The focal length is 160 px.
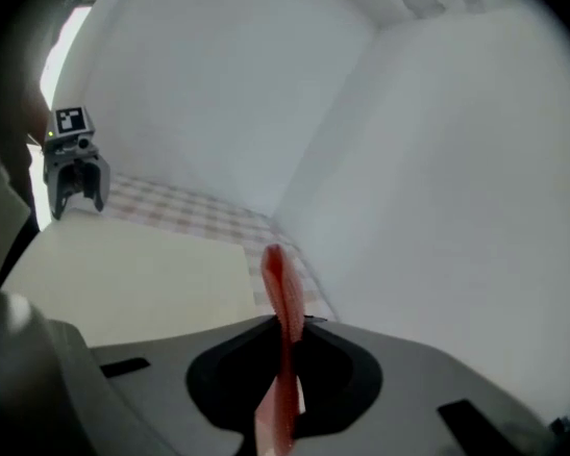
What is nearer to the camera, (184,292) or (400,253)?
(184,292)

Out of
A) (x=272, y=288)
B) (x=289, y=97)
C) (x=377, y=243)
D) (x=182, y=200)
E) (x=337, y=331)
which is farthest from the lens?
(x=289, y=97)

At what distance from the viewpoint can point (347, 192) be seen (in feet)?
1.46

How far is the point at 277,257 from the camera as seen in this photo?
0.364 ft

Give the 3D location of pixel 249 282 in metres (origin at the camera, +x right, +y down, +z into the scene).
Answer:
(-0.058, 0.089, 0.244)

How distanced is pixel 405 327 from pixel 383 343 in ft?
0.97

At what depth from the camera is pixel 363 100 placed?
0.44 meters

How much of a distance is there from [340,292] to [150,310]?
39.8 cm

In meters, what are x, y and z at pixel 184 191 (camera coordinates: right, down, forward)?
(-0.384, -0.145, 0.544)

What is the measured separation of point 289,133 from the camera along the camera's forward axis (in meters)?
0.62

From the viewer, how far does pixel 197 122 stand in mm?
485

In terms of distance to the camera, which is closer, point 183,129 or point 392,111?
point 392,111

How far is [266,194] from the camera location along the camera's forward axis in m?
0.73

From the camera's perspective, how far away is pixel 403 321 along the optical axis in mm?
240

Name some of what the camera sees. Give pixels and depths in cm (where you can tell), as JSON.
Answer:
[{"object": "cloth", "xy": [281, 297], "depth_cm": 9.9}, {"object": "board", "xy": [130, 281]}]

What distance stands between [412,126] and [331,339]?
19.28 inches

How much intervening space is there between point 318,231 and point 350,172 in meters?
0.21

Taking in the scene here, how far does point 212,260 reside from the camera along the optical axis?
24.4cm
